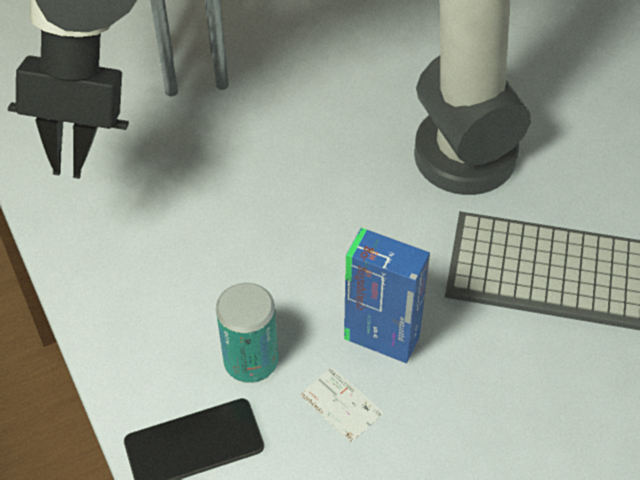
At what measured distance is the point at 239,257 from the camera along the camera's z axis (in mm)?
1461

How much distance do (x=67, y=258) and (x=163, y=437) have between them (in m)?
0.29

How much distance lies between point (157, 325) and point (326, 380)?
0.723 ft

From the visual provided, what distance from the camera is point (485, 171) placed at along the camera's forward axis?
1.50m

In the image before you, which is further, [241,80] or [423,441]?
[241,80]

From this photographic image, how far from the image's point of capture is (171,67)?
5.190 ft

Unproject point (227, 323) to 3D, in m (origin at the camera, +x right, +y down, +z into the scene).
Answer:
(-0.102, 0.092, 1.260)

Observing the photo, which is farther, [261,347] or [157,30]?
[157,30]

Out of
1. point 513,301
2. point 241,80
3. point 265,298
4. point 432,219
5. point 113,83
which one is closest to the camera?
point 113,83

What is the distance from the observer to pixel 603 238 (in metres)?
1.45

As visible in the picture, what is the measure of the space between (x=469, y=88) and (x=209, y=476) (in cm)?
55.1

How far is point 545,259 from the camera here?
4.710 feet

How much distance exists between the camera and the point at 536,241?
1.46 metres

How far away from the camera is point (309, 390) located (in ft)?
4.42

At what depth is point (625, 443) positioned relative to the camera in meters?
1.31

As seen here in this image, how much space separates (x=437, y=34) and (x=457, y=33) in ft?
1.26

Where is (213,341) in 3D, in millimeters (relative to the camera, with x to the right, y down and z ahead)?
(-129, 123, 1388)
